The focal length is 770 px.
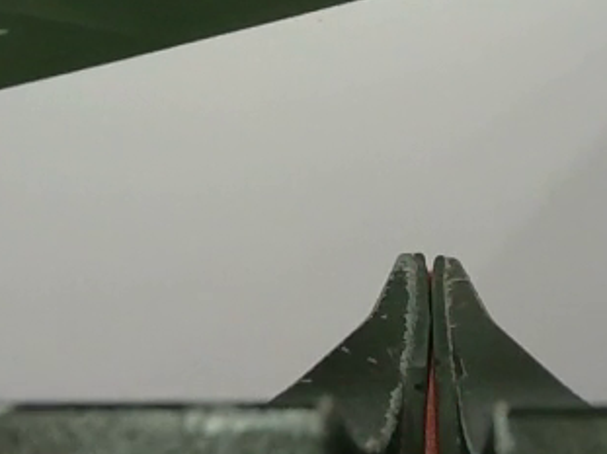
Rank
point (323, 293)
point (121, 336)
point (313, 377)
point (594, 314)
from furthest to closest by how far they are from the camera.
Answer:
point (121, 336)
point (323, 293)
point (594, 314)
point (313, 377)

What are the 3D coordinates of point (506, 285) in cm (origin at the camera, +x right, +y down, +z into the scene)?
(20.5, 6.0, 75.8)

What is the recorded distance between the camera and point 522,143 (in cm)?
73.7

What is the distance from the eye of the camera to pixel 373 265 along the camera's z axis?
801mm

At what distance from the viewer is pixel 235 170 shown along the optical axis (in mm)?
839

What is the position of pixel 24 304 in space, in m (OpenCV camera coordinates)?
(-0.310, 0.086, 0.939)

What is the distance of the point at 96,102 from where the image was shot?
34.74 inches

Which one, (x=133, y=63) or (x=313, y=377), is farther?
(x=133, y=63)

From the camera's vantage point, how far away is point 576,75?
711mm

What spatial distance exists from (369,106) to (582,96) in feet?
0.708

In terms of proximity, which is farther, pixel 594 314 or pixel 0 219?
pixel 0 219

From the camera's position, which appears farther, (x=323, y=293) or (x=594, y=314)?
(x=323, y=293)

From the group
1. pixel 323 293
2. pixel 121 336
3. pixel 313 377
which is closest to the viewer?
pixel 313 377

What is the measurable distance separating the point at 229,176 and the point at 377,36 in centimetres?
21.8

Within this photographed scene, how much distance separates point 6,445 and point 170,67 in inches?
33.20

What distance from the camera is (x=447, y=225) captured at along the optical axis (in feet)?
2.528

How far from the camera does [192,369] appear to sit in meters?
0.882

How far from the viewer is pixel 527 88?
0.729 metres

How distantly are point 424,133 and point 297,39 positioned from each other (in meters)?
0.166

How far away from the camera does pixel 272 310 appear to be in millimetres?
843

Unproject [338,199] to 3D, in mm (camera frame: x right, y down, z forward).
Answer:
(38, -29, 805)

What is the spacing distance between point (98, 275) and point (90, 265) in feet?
0.047

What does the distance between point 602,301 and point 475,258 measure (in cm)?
13.4
